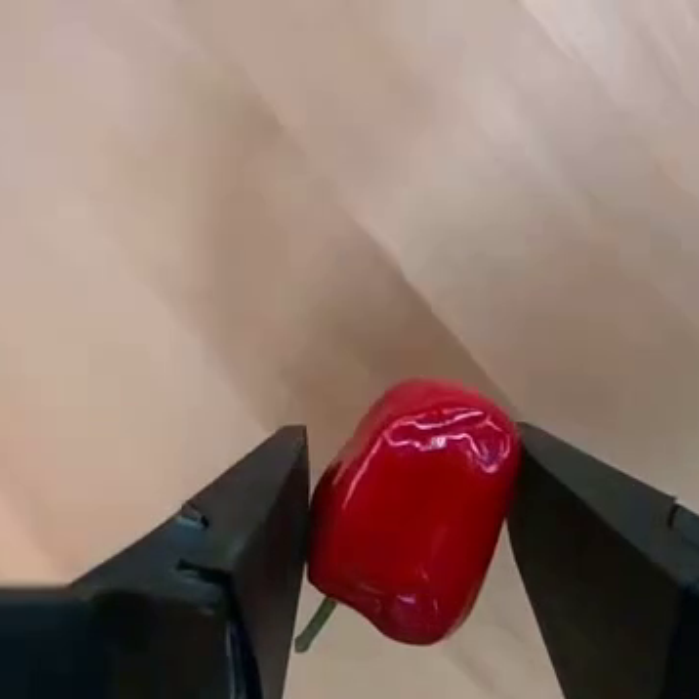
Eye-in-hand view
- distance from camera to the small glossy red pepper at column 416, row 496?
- 91 millimeters
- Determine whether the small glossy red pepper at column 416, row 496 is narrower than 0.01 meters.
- no
